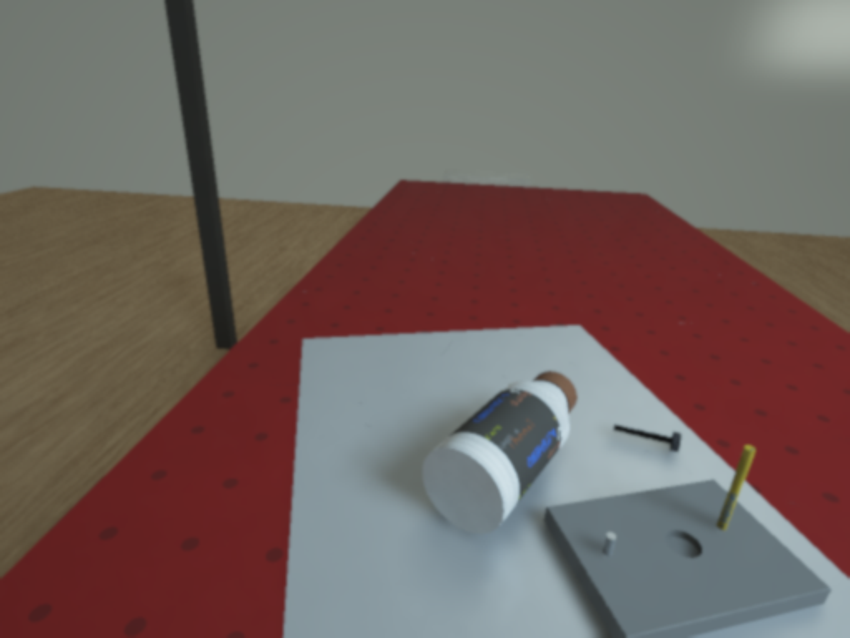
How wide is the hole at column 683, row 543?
16 millimetres
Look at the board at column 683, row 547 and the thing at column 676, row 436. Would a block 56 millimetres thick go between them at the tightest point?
no
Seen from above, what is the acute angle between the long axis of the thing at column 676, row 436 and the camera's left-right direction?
21 degrees
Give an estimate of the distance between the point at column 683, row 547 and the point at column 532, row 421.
89 millimetres
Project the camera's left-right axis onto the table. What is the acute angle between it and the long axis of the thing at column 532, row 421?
54 degrees
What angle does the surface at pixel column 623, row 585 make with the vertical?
90 degrees
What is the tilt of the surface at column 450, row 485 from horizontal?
90 degrees
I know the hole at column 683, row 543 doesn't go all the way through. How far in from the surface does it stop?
4 millimetres
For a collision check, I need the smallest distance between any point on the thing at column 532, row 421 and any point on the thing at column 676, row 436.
28 millimetres
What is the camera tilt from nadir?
66 degrees
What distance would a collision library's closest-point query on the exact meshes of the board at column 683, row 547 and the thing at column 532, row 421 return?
12 millimetres
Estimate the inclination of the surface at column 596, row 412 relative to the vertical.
90 degrees
